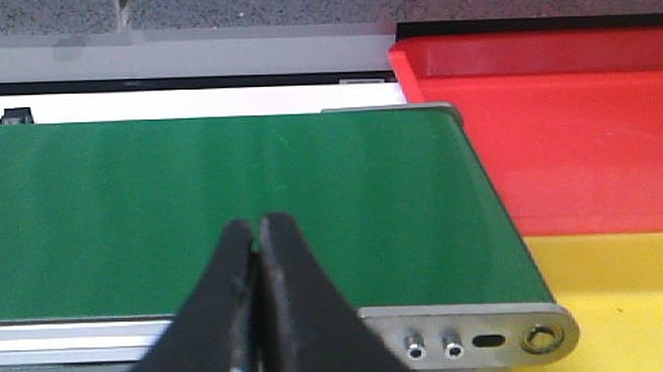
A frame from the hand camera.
To aim directly at the yellow tray at (622, 285), the end effector must shift, in its own camera frame, down.
The left/right gap between the gripper fingers and the yellow tray at (622, 285) measures 181 millimeters right.
The approach-axis offset between the TCP and the red tray at (576, 116) is 363 millimeters.
The off-center distance of the red tray at (576, 116) from the gripper centerline is 234 millimeters right.
Along where the gripper points, the separation between its tips and the yellow tray at (622, 285) is 185 millimeters.
